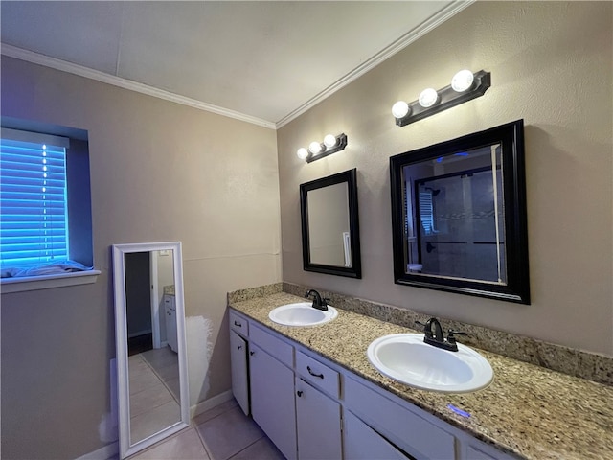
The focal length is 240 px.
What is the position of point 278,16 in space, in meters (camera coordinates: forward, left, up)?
(1.24, 0.14, 1.08)

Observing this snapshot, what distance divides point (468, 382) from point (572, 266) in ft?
1.99

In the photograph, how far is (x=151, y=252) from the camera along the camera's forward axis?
176 centimetres

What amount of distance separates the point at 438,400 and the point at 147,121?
231 cm

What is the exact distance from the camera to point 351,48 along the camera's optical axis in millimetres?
1479

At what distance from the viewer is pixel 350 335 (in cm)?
136

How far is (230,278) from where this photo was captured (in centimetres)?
212

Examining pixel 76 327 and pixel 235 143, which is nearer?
pixel 76 327

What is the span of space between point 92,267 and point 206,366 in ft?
3.69

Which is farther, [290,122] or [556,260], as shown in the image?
[290,122]

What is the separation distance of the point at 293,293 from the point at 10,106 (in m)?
2.20

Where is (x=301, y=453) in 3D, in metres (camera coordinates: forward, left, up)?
(1.36, 0.03, -1.24)

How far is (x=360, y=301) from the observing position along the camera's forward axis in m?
1.71

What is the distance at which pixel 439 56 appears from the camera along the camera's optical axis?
1.29 metres

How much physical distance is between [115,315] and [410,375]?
1.81 meters

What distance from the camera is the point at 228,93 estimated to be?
1.89 meters

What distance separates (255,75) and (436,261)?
1.67m

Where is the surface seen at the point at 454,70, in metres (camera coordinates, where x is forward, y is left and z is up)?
(1.25, -0.75, 0.81)

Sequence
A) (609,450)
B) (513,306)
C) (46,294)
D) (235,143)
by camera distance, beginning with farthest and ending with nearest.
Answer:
1. (235,143)
2. (46,294)
3. (513,306)
4. (609,450)

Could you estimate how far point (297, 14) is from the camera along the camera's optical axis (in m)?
1.24

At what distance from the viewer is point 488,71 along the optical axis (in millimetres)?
1136

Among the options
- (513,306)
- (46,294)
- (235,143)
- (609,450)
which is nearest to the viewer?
(609,450)

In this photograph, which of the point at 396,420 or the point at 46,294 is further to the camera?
the point at 46,294
